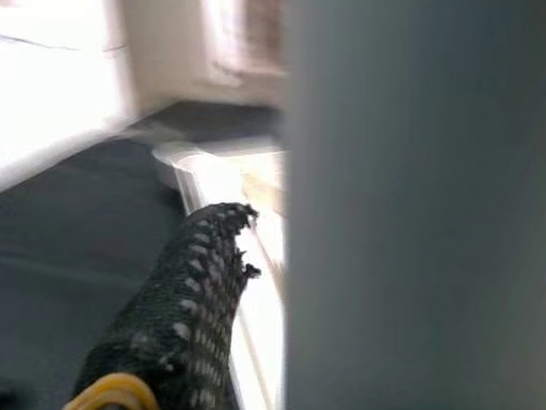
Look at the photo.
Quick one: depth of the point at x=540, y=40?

48 millimetres

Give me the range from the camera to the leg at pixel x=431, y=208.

57 millimetres

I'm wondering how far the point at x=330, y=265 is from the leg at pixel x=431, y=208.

17 millimetres

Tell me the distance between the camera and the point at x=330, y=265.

66 millimetres

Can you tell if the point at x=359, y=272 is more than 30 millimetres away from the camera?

Yes

